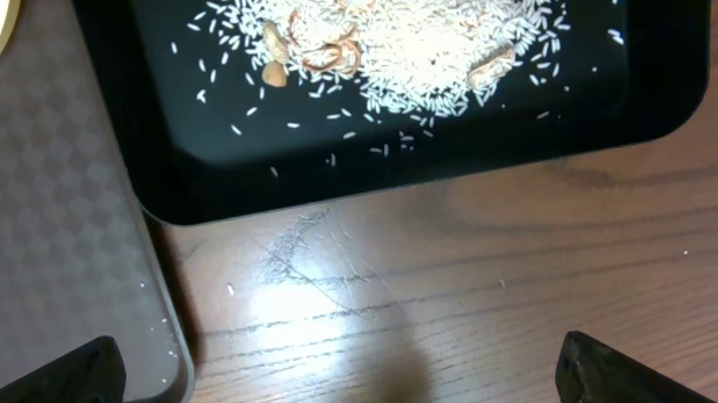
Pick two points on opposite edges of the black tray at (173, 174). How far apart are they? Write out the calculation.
Actual size ≈ 28.4 cm
Opposite edges: (105, 97), (702, 97)
Size in pixels = 702 - 105 = 597 px
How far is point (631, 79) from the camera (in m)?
0.230
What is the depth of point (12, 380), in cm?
30.2
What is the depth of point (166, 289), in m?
0.270
